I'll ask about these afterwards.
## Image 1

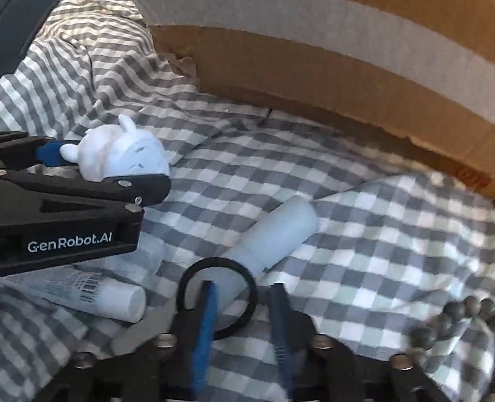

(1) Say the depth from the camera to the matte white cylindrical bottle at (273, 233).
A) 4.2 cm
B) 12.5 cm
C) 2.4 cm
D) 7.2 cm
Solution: B
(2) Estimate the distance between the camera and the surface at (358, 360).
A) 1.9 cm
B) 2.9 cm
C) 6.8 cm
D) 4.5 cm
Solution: C
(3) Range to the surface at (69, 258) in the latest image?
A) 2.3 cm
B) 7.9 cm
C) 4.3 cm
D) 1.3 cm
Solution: B
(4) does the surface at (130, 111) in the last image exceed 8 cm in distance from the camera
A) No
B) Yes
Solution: B
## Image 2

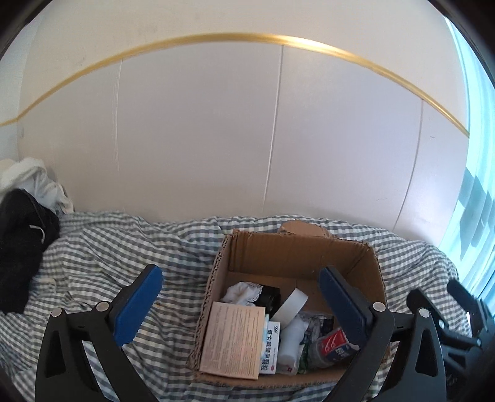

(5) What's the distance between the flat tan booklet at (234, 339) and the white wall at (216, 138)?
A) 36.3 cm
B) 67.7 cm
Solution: A
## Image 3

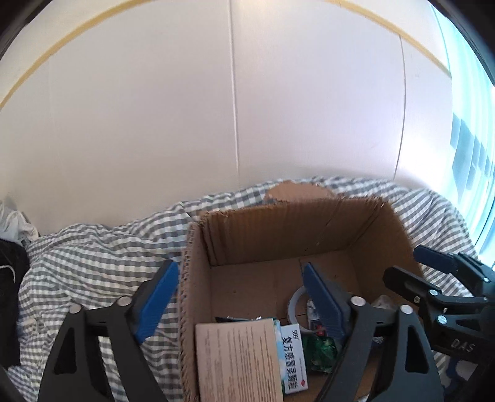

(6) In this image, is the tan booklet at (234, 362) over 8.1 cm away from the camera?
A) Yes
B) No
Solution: A
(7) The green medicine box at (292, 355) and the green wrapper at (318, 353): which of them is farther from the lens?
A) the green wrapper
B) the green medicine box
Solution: A
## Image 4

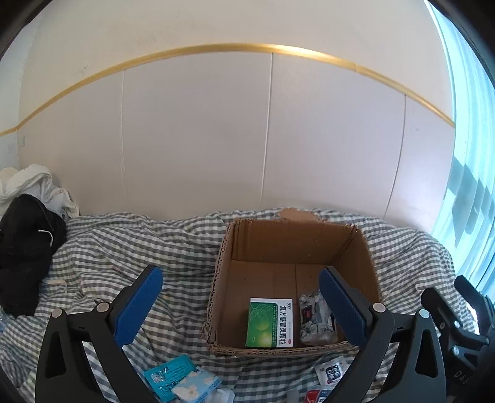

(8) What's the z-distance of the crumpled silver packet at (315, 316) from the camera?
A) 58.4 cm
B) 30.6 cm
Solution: B
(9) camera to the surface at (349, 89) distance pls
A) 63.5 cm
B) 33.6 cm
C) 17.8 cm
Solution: B
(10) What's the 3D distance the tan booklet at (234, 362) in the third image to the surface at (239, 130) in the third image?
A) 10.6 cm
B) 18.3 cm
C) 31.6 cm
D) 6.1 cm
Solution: C
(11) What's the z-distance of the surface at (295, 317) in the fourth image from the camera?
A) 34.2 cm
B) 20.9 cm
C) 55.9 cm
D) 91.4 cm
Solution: A
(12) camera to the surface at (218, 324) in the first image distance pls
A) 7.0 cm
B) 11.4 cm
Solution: B
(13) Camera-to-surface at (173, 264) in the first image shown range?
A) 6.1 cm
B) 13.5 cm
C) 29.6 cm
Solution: B
